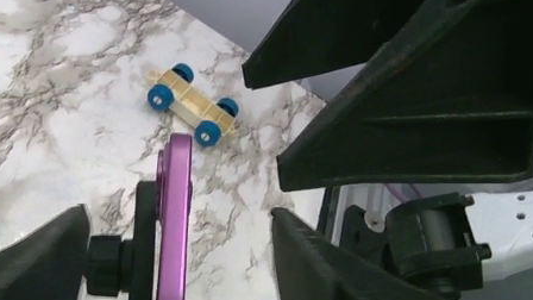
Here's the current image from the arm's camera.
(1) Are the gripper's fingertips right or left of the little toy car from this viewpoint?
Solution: Left.
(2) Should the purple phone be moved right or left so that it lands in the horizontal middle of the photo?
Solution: Right.
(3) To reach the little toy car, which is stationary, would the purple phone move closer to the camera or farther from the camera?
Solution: Farther.
